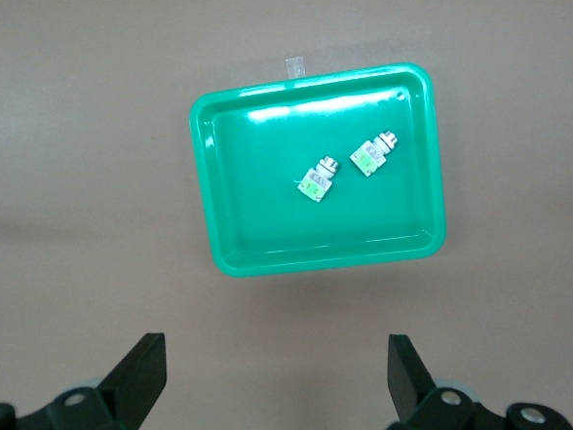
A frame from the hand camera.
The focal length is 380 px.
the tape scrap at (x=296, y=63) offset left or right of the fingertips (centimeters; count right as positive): 0.2
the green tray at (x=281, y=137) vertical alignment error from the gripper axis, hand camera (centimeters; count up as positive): 11.8
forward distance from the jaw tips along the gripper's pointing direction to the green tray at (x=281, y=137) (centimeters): 39.0
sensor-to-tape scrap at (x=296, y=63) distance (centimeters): 52.3
